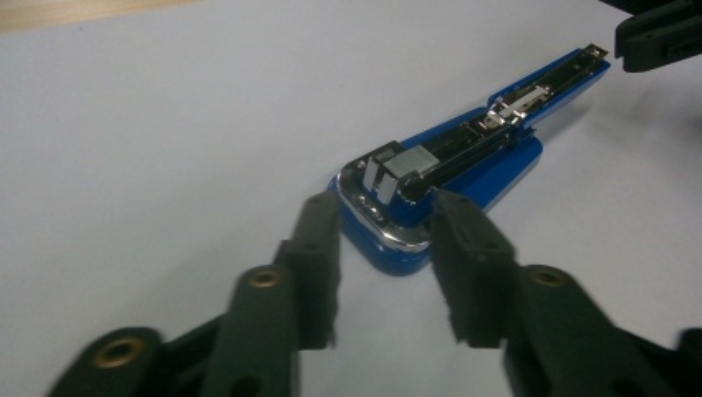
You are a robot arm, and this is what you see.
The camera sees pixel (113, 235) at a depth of 14 cm.
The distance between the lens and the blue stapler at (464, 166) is 17 cm.
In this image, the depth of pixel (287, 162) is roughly 18 cm.
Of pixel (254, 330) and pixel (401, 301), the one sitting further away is pixel (401, 301).
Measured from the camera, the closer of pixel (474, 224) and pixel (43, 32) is pixel (474, 224).
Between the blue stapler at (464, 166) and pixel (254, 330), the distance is 13 cm.
